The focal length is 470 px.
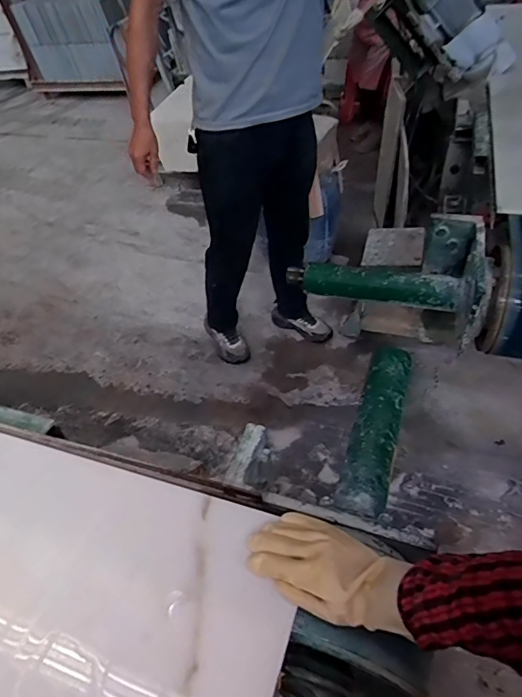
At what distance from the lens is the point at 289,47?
1.211 m

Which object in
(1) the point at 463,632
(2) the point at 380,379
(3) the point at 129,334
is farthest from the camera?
(3) the point at 129,334

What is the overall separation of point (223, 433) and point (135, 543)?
100.3 cm

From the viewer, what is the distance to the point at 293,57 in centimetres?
122.5

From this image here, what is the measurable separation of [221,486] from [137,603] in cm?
18.2

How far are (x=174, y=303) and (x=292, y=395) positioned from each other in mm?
794

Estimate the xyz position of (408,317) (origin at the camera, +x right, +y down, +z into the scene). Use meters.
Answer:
(0.555, -0.118, 1.771)

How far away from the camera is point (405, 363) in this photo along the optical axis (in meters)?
0.961

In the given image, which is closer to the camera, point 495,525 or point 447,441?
point 495,525

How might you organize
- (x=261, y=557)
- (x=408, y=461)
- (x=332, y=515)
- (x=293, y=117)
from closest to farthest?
(x=261, y=557)
(x=332, y=515)
(x=293, y=117)
(x=408, y=461)

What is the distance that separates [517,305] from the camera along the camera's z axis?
3.553 feet

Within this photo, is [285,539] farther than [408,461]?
No

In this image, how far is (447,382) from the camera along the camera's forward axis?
1757 millimetres

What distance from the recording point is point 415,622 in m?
0.468

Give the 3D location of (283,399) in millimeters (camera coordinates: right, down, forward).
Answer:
(87, 195, 1788)

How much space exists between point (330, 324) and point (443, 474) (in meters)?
0.780

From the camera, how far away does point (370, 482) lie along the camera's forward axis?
788mm

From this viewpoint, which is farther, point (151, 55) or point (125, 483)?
point (151, 55)

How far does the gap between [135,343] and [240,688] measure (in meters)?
1.663

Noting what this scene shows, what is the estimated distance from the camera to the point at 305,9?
1.144 meters

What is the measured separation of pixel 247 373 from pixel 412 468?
0.722 metres

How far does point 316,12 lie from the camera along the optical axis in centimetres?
116.3

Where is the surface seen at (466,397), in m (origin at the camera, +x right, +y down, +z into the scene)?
(0.742, 0.178, 1.693)
